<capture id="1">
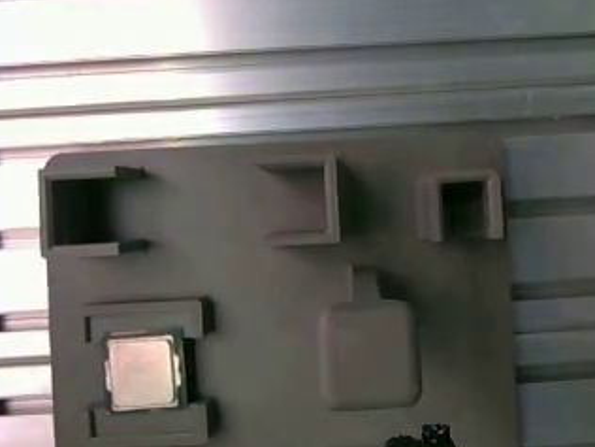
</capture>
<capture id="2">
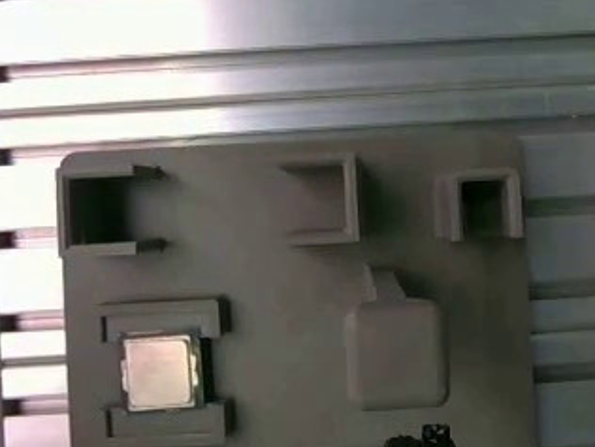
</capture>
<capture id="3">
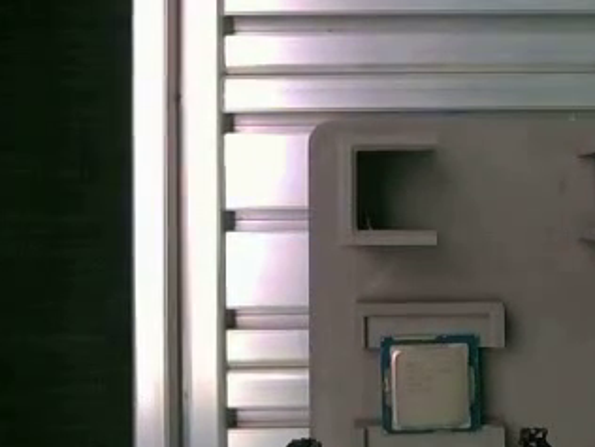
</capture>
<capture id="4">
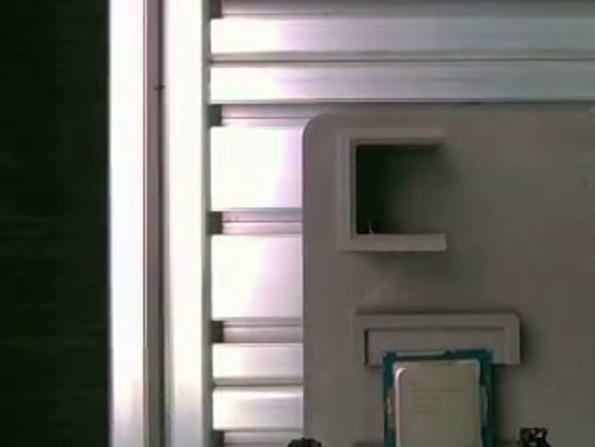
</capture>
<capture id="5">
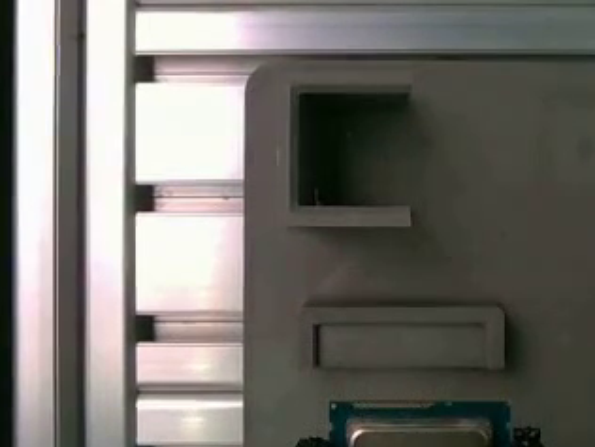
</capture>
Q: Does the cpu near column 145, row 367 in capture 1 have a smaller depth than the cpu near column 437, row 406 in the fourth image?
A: no
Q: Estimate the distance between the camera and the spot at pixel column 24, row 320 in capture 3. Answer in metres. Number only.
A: 1.199
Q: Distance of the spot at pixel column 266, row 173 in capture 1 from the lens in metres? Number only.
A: 0.355
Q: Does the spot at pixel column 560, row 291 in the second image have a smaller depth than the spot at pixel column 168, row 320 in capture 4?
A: no
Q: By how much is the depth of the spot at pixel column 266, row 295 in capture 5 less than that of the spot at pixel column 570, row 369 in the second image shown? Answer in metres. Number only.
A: 0.127
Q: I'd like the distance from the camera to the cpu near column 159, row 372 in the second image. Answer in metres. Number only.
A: 0.348
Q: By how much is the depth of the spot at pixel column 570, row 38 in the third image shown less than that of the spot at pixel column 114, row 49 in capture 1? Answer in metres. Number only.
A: 0.075
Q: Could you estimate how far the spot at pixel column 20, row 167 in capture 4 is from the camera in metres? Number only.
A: 1.164
